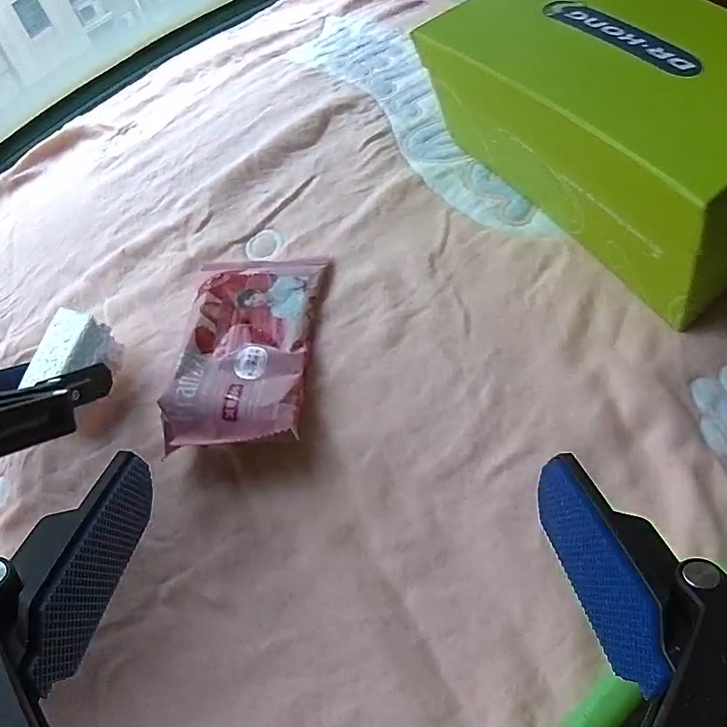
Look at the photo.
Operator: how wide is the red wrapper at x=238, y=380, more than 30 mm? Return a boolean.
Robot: true
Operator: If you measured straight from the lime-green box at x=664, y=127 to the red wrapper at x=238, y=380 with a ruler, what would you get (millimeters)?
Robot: 217 mm
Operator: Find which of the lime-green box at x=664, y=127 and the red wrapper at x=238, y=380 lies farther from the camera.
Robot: the red wrapper
